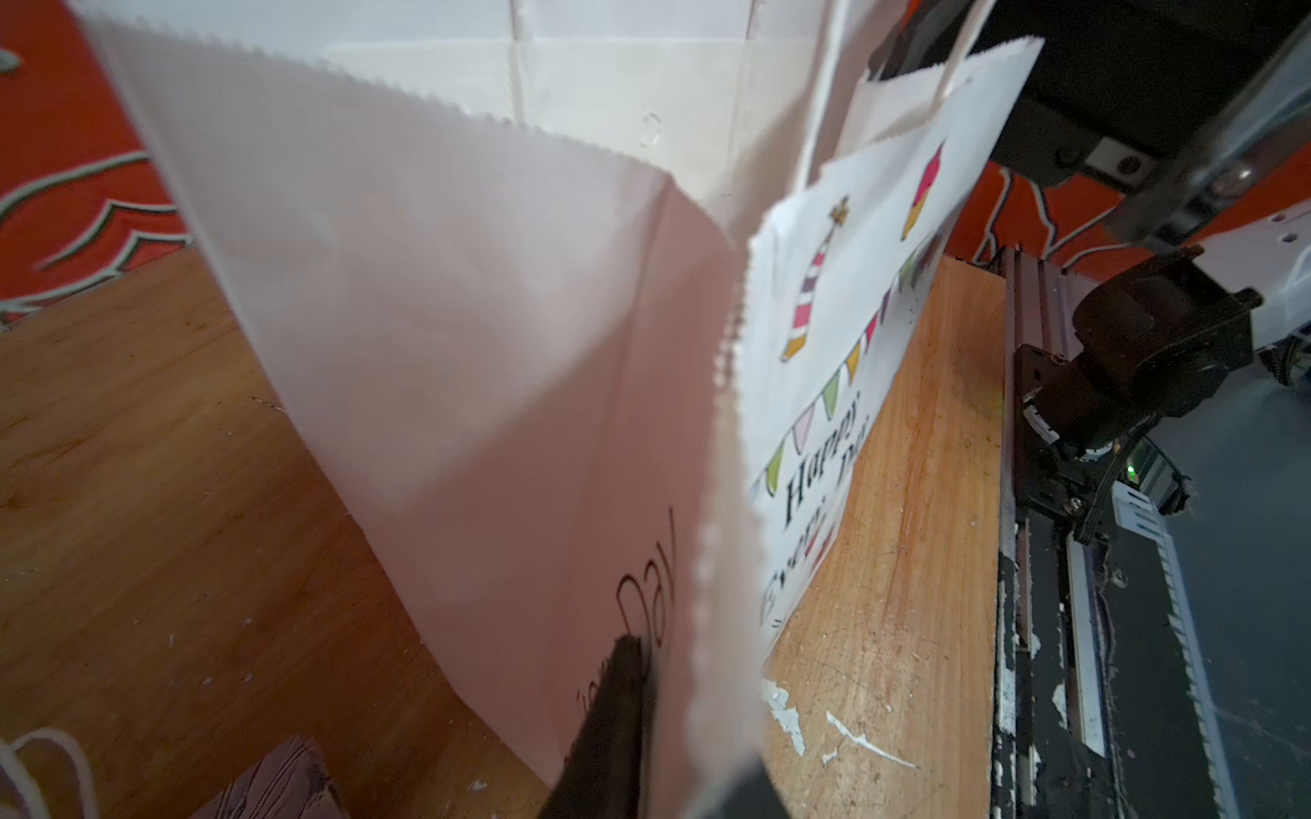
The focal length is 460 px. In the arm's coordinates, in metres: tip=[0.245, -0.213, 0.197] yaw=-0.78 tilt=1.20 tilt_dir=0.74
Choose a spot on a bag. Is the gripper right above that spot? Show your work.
Bag: at (571, 314)
Where the gripper would land: (625, 758)
Gap right in the picture ≈ -0.021 m
Gap up in the picture ≈ 0.034 m
Picture right, in the arm's axes = (cos(yaw), sin(yaw)) = (cos(-0.78), sin(-0.78)) = (0.711, -0.703)
Picture up, in the arm's axes = (-sin(yaw), cos(yaw)) = (0.703, 0.711)
Move = gap right · picture right + gap up · picture up = -0.021 · (0.711, -0.703) + 0.034 · (0.703, 0.711) = (0.009, 0.039) m
Goal = tip + move = (0.245, -0.213) + (0.009, 0.039) = (0.254, -0.174) m
Length of the move = √(0.009² + 0.039²) = 0.040 m
Lined up (within 0.02 m)? 0.040 ≥ 0.02, so no
